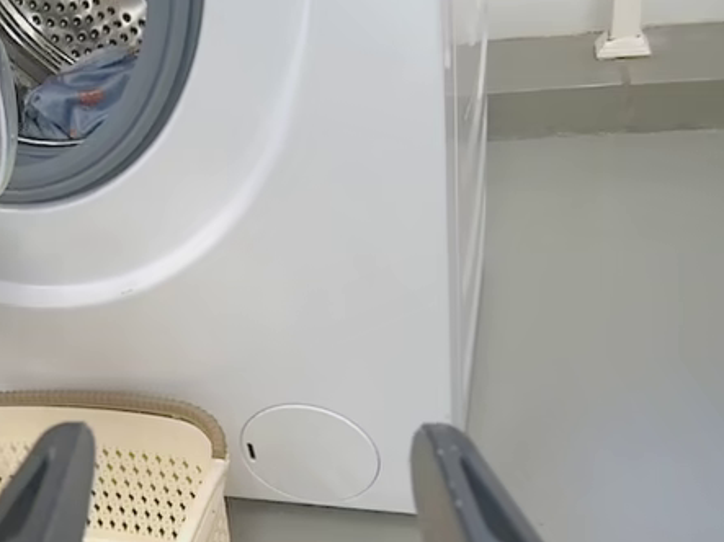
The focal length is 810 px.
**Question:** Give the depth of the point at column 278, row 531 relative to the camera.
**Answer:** 0.593 meters.

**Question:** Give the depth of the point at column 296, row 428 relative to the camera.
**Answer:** 0.547 meters.

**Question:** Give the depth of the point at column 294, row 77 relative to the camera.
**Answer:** 0.422 meters.

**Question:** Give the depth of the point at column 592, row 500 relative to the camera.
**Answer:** 0.607 meters.

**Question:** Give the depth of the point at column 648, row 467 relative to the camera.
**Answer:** 0.633 meters.

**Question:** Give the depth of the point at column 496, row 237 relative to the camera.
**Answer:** 0.953 meters.

